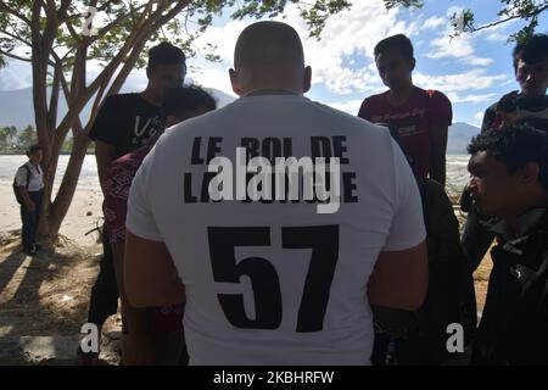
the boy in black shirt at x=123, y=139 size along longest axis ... 1.53 m.
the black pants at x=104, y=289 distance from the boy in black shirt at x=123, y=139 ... 0.70 m.
